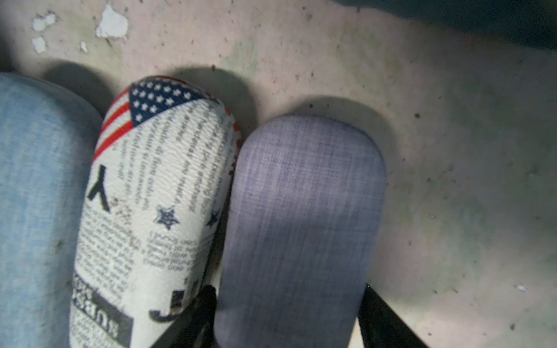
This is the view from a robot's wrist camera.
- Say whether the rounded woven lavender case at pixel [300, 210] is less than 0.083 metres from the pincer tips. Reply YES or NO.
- YES
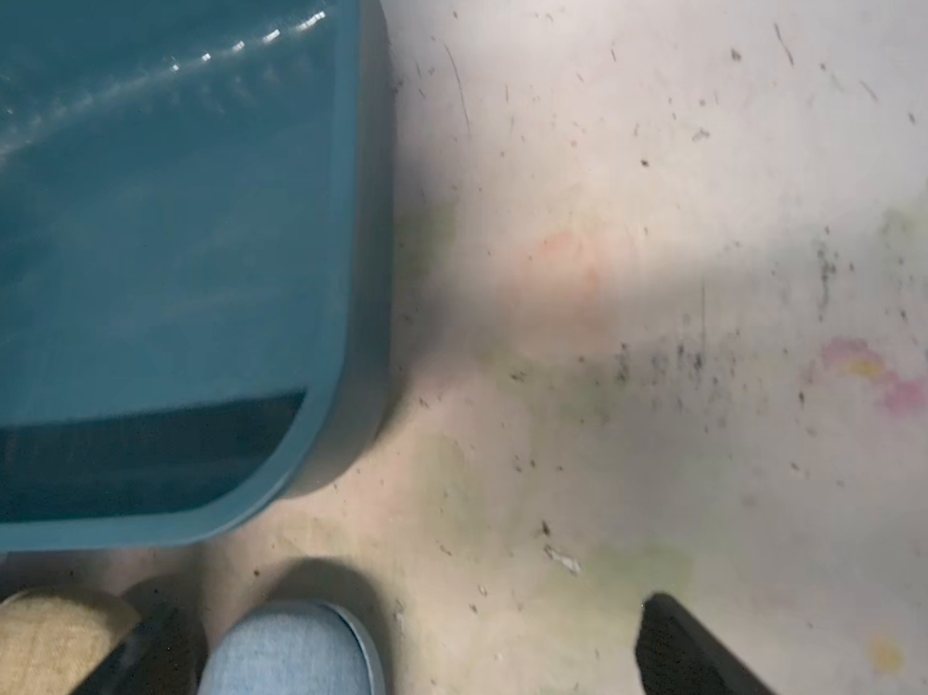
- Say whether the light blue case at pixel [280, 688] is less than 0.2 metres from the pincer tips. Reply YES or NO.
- YES
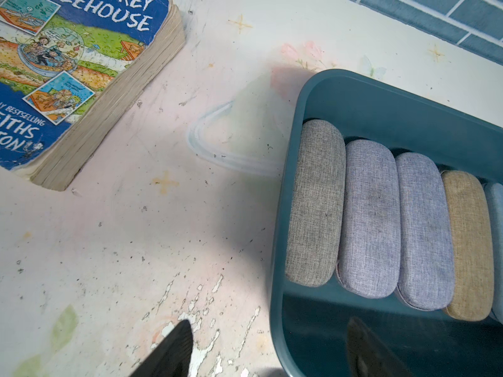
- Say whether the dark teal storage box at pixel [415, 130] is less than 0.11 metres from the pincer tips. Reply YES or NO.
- NO
